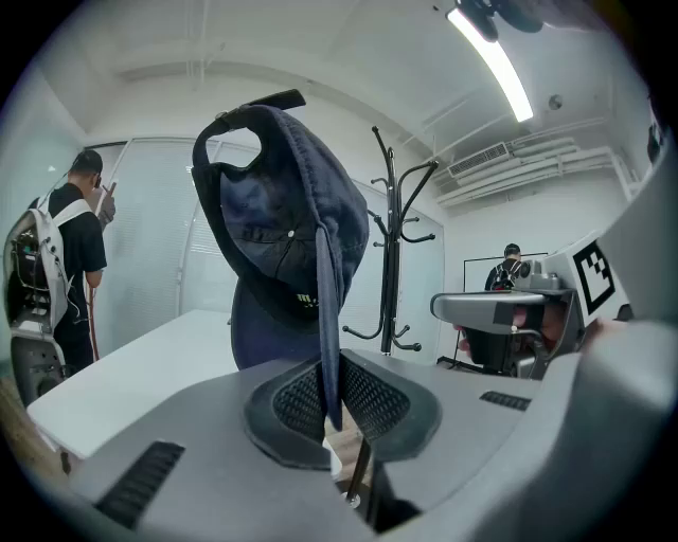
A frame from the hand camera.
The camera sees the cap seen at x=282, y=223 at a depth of 0.13 m.
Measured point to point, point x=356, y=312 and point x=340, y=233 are 1.57 m apart.
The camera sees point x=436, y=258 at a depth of 2.29 m.
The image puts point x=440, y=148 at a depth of 1.76 m.
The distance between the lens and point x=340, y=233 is 0.11 m.
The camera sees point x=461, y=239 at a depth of 2.20 m.
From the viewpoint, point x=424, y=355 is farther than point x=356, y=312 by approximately 0.55 m.
